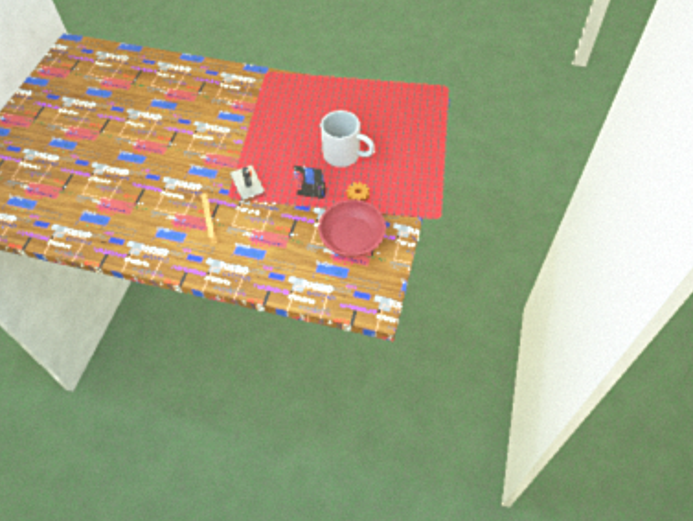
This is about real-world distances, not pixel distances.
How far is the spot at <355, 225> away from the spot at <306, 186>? 12.2 centimeters
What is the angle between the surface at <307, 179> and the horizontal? 90 degrees
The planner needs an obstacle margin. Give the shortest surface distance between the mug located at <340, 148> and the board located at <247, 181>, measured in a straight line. 14.4 centimeters
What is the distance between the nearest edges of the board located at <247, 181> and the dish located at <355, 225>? 13.4 centimeters
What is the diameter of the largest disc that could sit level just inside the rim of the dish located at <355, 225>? 11.6 centimeters
